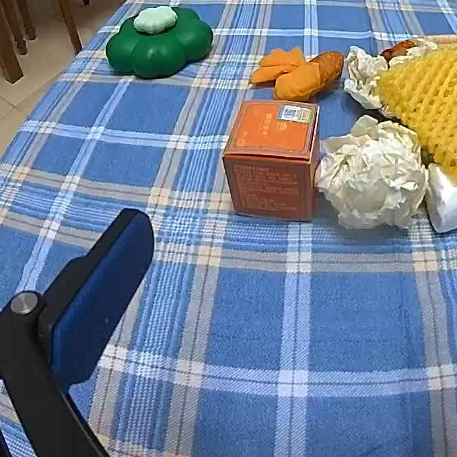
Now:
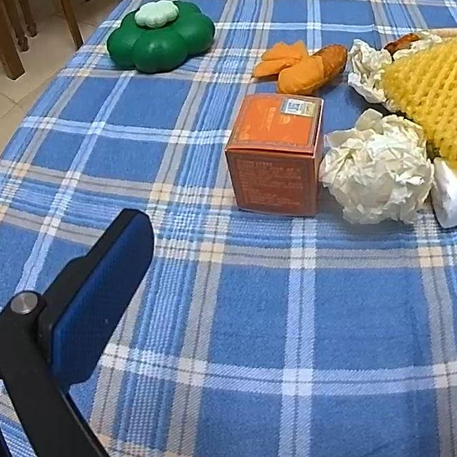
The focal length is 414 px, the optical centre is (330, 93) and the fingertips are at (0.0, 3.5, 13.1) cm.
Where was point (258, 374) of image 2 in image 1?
[255, 375]
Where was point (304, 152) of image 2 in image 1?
[300, 158]
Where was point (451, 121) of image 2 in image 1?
[445, 128]
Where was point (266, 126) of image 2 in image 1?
[263, 132]
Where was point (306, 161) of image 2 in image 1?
[302, 167]
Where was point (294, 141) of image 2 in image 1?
[290, 147]
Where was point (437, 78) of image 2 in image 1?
[432, 85]
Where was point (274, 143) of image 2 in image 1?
[270, 149]
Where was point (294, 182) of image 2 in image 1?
[290, 188]
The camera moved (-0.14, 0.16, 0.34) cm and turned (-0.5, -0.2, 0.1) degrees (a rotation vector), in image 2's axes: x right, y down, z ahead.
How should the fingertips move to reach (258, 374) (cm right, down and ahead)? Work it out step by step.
In image 1: (255, 375)
Lens distortion: too large to triangulate
Estimated depth ≈ 14.9 cm
Right of the camera ≈ -3.1 cm
Down from the camera ≈ 12.3 cm
From the fingertips = (right, down, depth) - fingertips = (-3.1, 12.3, 14.9) - (0.0, 3.5, 13.1) = (-3.1, 8.8, 1.8) cm
If I closed now, would that point be between the fingertips? no
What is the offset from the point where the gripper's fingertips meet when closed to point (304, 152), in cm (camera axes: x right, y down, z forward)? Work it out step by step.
In image 1: (300, 158)
Lens distortion: small
Without the rotation = (300, 158) rotated by (0.5, 0.2, -0.1) degrees = (302, 154)
Shift in x = 302 - 304 = -2 px, too small to triangulate
Estimated depth ≈ 19.1 cm
Right of the camera = (x - centre x) × depth / focal length = (304 - 330) × 19.1 / 414 = -1.2 cm
Down from the camera = (y - centre y) × depth / focal length = (152 - 93) × 19.1 / 414 = 2.7 cm
From the fingertips = (right, down, depth) - fingertips = (-1.2, 2.7, 19.1) - (0.0, 3.5, 13.1) = (-1.2, -0.8, 6.0) cm
If I closed now, would that point be between the fingertips? no
